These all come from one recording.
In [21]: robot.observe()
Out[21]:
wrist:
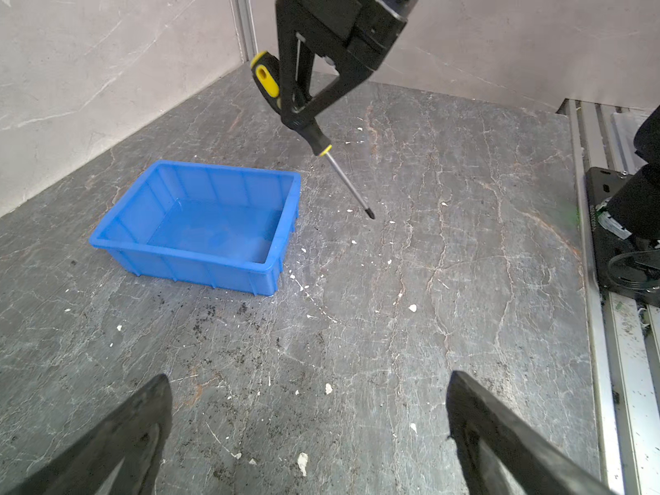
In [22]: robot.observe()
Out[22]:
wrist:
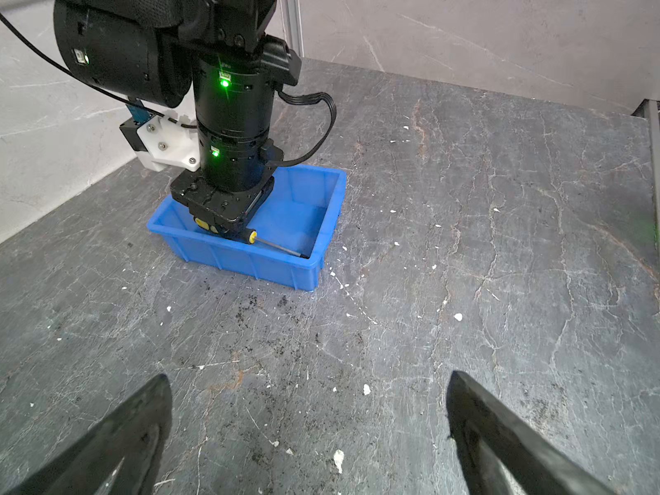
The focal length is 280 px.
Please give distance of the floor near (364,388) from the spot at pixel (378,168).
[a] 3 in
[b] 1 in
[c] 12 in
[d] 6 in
[c] 12 in
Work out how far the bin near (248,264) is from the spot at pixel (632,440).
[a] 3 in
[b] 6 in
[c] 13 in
[c] 13 in
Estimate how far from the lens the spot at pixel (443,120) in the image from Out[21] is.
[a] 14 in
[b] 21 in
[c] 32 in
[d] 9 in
[b] 21 in
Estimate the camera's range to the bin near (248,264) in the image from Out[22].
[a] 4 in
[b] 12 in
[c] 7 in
[b] 12 in
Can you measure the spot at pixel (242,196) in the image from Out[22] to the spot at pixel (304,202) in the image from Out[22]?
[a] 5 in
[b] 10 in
[a] 5 in
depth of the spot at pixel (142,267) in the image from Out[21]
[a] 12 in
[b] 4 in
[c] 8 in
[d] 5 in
[a] 12 in
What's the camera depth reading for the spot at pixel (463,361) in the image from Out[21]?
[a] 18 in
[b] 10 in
[b] 10 in
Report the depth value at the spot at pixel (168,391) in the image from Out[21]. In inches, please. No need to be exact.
4 in
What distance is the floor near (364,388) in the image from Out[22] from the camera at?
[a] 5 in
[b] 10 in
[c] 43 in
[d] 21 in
[b] 10 in
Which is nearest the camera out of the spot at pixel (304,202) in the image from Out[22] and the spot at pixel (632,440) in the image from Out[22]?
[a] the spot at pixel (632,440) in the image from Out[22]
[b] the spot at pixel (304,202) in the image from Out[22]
[a] the spot at pixel (632,440) in the image from Out[22]
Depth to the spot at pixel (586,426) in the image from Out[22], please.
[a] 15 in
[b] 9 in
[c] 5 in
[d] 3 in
[b] 9 in
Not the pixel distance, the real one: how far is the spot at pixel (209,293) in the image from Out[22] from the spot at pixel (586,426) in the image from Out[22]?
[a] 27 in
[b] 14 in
[b] 14 in
